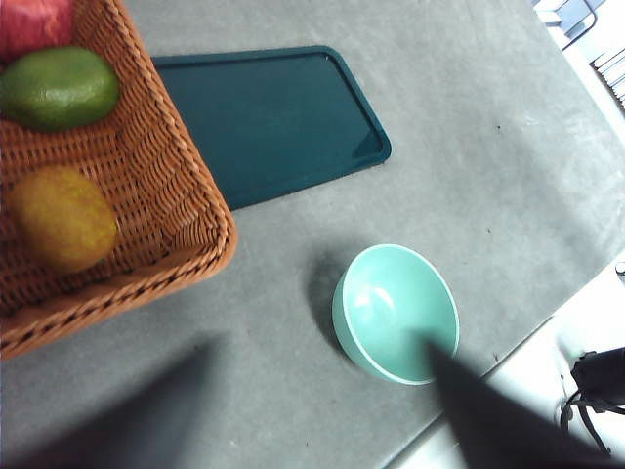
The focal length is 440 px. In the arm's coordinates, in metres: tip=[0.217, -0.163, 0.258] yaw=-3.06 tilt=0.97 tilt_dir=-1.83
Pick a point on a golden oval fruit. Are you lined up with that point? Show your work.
Golden oval fruit: pixel (62, 216)
Where the gripper would land, going straight down: (175, 438)
Gap right in the image ≈ -0.098 m
Gap up in the image ≈ 0.116 m
Image right, in the arm's axes = (cos(yaw), sin(yaw)) = (cos(-3.06), sin(-3.06)) = (-0.997, -0.082)
Image up, in the arm's axes = (-sin(yaw), cos(yaw)) = (0.082, -0.997)
Move = gap right × image right + gap up × image up = -0.098 × (-0.997, -0.082) + 0.116 × (0.082, -0.997) = (0.107, -0.108) m
New position = tip + move = (0.217, -0.163) + (0.107, -0.108) = (0.324, -0.271) m
Length of the move = √(0.107² + (-0.108)²) = 0.152 m
Lined up (within 0.02 m)? 0.152 ≥ 0.02, so no
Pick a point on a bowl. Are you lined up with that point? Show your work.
Bowl: pixel (395, 313)
Where the gripper would land, going straight down: (175, 438)
Gap right in the image ≈ 0.188 m
Gap up in the image ≈ 0.116 m
Image right, in the arm's axes = (cos(yaw), sin(yaw)) = (cos(-3.06), sin(-3.06)) = (-0.997, -0.082)
Image up, in the arm's axes = (-sin(yaw), cos(yaw)) = (0.082, -0.997)
Move = gap right × image right + gap up × image up = 0.188 × (-0.997, -0.082) + 0.116 × (0.082, -0.997) = (-0.178, -0.131) m
New position = tip + move = (0.217, -0.163) + (-0.178, -0.131) = (0.039, -0.294) m
Length of the move = √((-0.178)² + (-0.131)²) = 0.221 m
Lined up (within 0.02 m)? 0.221 ≥ 0.02, so no
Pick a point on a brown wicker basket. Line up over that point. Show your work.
Brown wicker basket: pixel (185, 185)
Where the gripper would land, going straight down: (175, 438)
Gap right in the image ≈ -0.029 m (measured in the arm's xy plane; from this camera angle, the point appears right of the landing spot)
Gap up in the image ≈ 0.164 m
Image right, in the arm's axes = (cos(yaw), sin(yaw)) = (cos(-3.06), sin(-3.06)) = (-0.997, -0.082)
Image up, in the arm's axes = (-sin(yaw), cos(yaw)) = (0.082, -0.997)
Move = gap right × image right + gap up × image up = -0.029 × (-0.997, -0.082) + 0.164 × (0.082, -0.997) = (0.042, -0.161) m
New position = tip + move = (0.217, -0.163) + (0.042, -0.161) = (0.259, -0.324) m
Length of the move = √(0.042² + (-0.161)²) = 0.166 m
Already lined up (within 0.02 m)? 0.166 ≥ 0.02, so no
